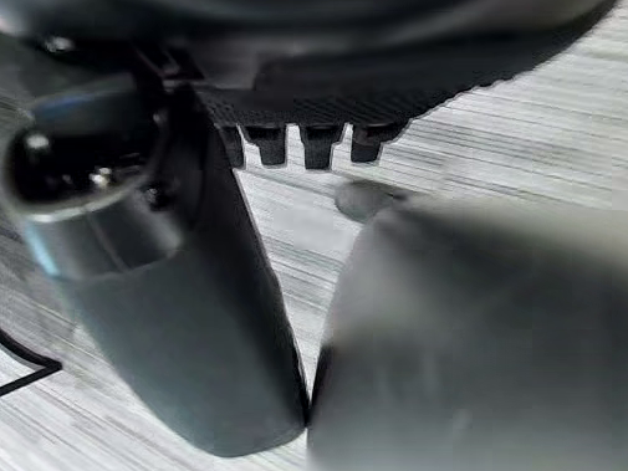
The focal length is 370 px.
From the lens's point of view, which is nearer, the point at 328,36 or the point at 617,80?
the point at 328,36

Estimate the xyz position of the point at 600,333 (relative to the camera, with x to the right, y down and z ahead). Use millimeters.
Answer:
(64, 22, 88)

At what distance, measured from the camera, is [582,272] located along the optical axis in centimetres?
10.0

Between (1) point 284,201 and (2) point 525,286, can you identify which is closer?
(2) point 525,286

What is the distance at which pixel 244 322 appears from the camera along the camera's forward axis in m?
0.062

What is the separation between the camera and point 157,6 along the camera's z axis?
4.3 centimetres

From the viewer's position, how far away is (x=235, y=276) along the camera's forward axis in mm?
58

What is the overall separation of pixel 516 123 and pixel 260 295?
58.9 cm

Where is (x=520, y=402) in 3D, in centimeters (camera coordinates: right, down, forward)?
(4.1, 3.3, 7.6)

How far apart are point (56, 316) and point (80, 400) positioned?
23.8cm

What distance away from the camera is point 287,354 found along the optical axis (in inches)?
2.93

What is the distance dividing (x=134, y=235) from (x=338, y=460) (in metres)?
0.065

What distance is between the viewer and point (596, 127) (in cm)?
52.0

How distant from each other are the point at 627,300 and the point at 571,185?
52.6 cm

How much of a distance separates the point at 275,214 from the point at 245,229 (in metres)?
0.635

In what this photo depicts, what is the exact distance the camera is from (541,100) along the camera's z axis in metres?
0.534

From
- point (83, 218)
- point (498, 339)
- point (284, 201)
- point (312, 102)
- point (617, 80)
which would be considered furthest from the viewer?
point (284, 201)

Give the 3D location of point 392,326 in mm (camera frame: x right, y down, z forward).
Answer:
(21, 24, 102)

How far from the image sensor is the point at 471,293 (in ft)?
0.336

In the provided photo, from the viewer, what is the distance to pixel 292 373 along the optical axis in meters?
0.078

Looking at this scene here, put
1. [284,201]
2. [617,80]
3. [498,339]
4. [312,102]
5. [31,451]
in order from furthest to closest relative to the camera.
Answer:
1. [31,451]
2. [284,201]
3. [617,80]
4. [498,339]
5. [312,102]

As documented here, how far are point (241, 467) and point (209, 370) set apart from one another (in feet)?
2.771

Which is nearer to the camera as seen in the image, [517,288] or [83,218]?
[83,218]
